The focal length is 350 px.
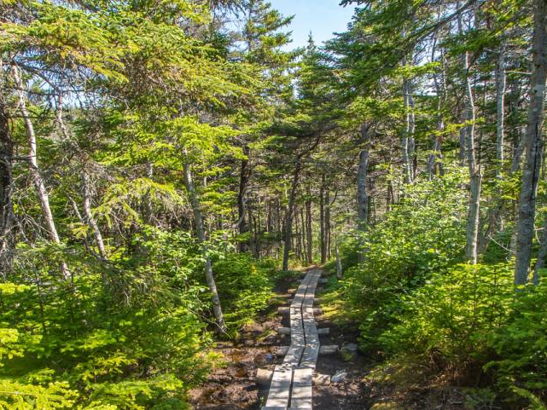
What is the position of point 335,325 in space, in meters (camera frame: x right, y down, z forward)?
(2.08, 3.99, 11.46)

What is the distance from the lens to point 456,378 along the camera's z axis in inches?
233

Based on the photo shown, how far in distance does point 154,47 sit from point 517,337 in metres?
6.41

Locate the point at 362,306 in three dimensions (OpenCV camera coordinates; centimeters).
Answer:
(253, 287, 976)

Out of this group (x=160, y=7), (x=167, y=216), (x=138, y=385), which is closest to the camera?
(x=138, y=385)

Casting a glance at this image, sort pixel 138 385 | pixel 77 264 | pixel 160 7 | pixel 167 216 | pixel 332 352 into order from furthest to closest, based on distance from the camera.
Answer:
pixel 167 216
pixel 332 352
pixel 160 7
pixel 77 264
pixel 138 385

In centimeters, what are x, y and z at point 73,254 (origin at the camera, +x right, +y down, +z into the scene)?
(-287, 71, 507)

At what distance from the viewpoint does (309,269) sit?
24.3 m

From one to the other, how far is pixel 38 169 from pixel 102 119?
4.82ft

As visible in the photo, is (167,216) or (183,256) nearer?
(183,256)

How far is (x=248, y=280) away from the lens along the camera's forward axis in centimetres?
1111

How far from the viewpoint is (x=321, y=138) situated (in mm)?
16732

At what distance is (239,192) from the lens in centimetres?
1562

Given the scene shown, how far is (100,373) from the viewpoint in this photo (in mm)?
5342

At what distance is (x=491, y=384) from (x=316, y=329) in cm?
594

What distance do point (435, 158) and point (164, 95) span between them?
38.1 ft

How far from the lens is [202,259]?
871 cm

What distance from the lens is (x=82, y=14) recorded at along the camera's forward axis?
15.2ft

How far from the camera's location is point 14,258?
5.05 meters

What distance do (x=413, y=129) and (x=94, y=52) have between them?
12.2 metres

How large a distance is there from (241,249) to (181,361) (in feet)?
55.9

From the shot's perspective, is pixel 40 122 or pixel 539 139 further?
pixel 40 122

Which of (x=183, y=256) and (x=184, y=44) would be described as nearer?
(x=184, y=44)
